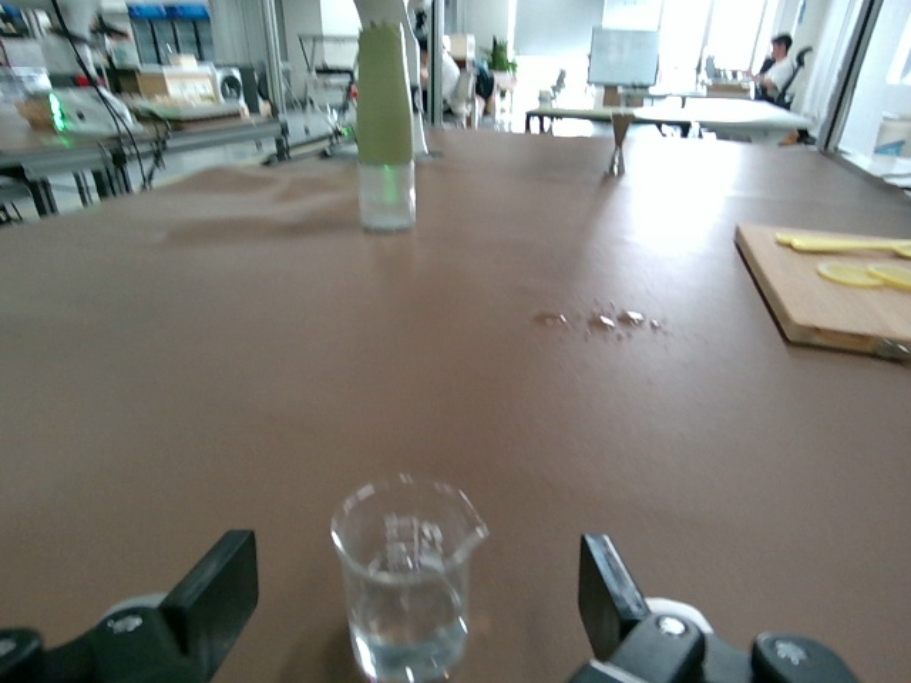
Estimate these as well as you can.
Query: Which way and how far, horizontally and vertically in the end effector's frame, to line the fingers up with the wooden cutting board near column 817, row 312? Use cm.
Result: The gripper should go 31.6 centimeters to the right and 5.2 centimeters up.
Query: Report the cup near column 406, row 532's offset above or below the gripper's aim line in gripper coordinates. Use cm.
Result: The up/down move of the end effector in its own frame that lines it up with the cup near column 406, row 532 is 3.7 centimeters down.
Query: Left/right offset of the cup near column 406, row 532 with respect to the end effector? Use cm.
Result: 1.3 centimeters to the left, more or less.
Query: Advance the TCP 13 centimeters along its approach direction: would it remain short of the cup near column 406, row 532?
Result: no
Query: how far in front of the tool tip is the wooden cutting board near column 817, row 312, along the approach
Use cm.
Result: 30.2 centimeters more.
